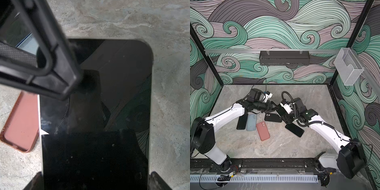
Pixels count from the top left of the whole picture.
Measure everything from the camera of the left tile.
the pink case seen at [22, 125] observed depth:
280 mm
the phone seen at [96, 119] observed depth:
84 mm
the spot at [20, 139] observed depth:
272 mm
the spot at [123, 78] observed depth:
83 mm
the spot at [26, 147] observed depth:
266 mm
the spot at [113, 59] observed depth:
81 mm
